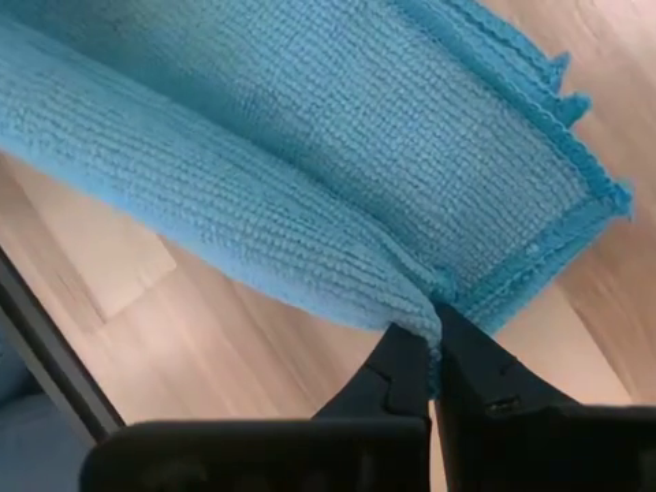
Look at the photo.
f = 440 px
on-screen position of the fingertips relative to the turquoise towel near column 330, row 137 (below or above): Below.
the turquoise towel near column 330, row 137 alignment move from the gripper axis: It's 2.3 cm to the left and 4.2 cm up.
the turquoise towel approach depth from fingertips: 1 inch.
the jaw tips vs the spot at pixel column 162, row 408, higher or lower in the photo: Higher.
